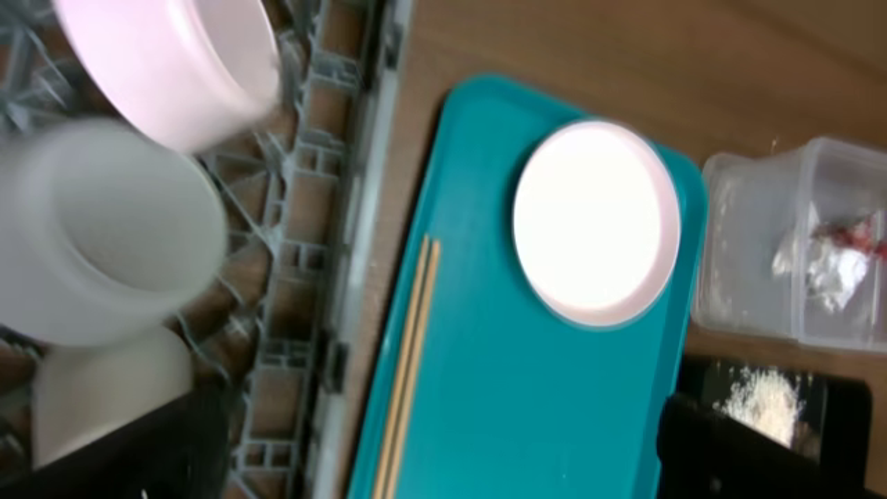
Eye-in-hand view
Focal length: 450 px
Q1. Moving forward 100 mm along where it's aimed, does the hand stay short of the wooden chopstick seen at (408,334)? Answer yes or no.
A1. Yes

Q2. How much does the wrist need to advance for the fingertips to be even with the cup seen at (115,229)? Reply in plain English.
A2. Looking down the gripper's axis, the fingertips are behind the cup seen at (115,229) by 115 mm.

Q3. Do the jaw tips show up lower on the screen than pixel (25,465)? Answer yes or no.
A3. No.

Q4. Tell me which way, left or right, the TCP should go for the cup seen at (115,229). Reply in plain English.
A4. Relative to the gripper, the cup seen at (115,229) is on the left.

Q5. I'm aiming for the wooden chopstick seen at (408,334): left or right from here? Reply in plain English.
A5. The lateral correction needed for the wooden chopstick seen at (408,334) is to the left.

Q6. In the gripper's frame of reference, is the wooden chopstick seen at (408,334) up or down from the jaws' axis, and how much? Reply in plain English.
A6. In the gripper's frame, the vertical correction needed to align with the wooden chopstick seen at (408,334) is 149 mm down.

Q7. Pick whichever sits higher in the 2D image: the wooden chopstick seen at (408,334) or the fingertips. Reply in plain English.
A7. In the 2D image, the wooden chopstick seen at (408,334) appears higher than the fingertips.

